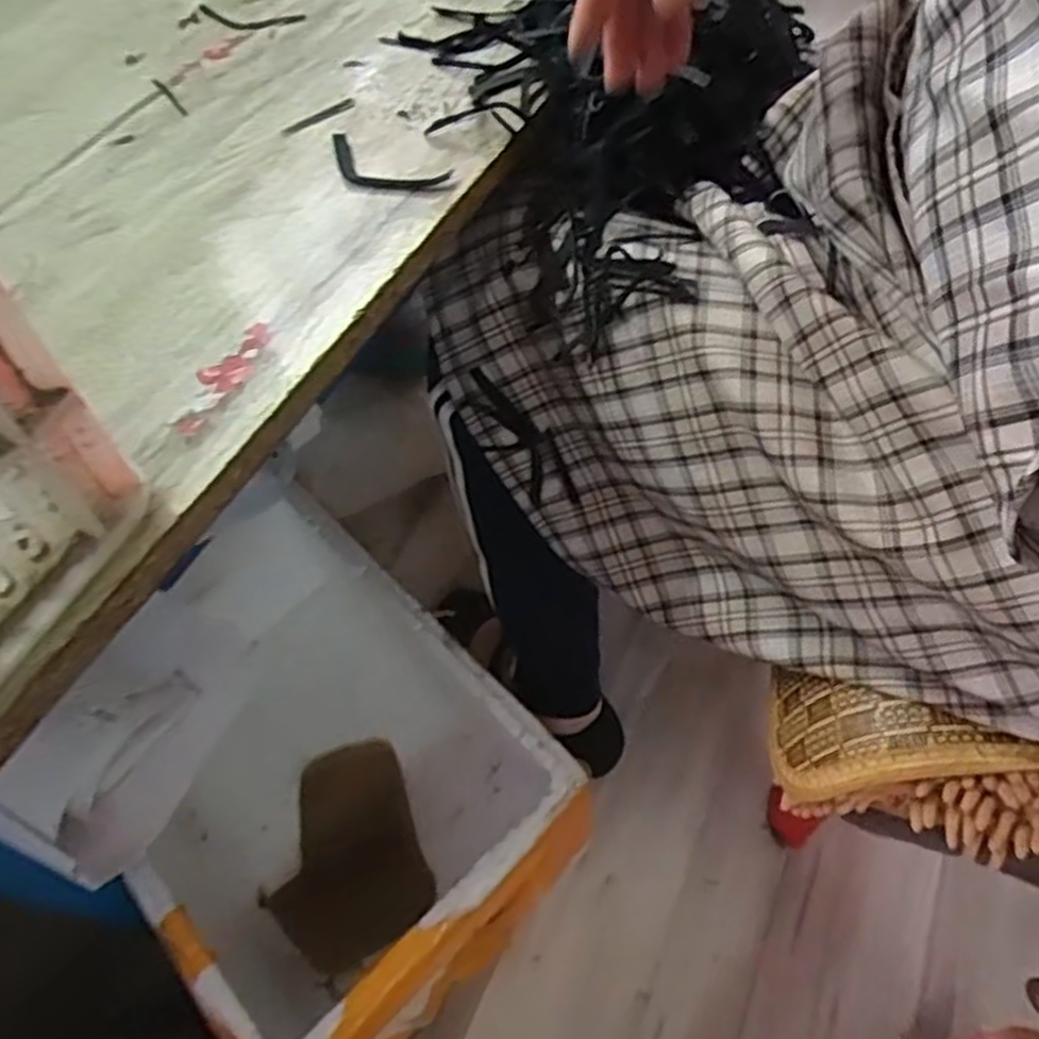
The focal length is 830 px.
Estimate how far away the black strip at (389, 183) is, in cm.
42.7
